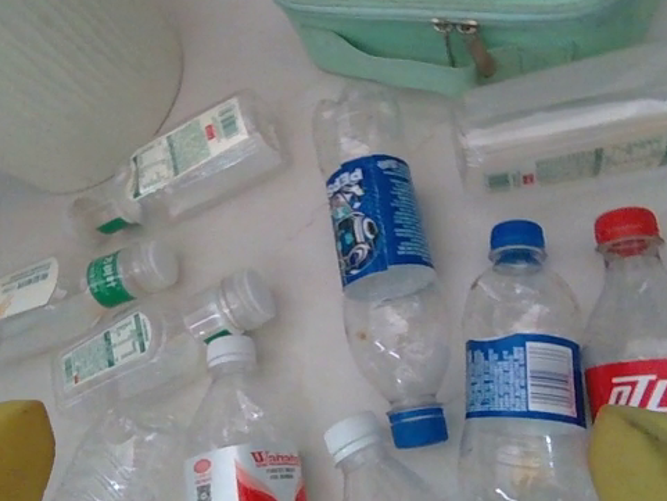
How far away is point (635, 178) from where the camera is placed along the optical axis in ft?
1.103

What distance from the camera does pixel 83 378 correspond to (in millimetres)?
367

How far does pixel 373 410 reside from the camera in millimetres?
346

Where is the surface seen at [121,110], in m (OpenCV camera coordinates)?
(-0.186, -0.123, 0.466)

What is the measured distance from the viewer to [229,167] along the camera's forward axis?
40.3cm

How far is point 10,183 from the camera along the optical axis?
574 millimetres

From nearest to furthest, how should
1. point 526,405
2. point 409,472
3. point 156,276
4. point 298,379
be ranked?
point 526,405 → point 409,472 → point 298,379 → point 156,276

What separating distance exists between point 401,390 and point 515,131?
161 millimetres

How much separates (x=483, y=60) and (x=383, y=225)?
122 millimetres

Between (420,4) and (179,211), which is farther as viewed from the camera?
(179,211)

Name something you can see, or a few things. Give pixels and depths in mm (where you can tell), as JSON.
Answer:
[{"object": "blue-labelled bottle", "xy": [373, 235], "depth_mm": 323}, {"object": "blue-capped bottle", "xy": [520, 374], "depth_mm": 269}, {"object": "red-capped bottle", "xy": [656, 360], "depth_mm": 248}, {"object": "white-capped bottle", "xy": [236, 457], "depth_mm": 303}, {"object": "long clear bottle", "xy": [594, 132]}]

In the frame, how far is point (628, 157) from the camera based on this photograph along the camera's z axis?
30.8 centimetres

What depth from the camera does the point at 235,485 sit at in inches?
11.66

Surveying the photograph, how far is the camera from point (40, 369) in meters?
0.463

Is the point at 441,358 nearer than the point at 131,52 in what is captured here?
Yes

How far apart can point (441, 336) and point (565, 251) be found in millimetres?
96

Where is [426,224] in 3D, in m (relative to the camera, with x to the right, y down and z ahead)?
(0.064, -0.018, 0.377)

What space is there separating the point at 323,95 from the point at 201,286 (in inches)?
7.37
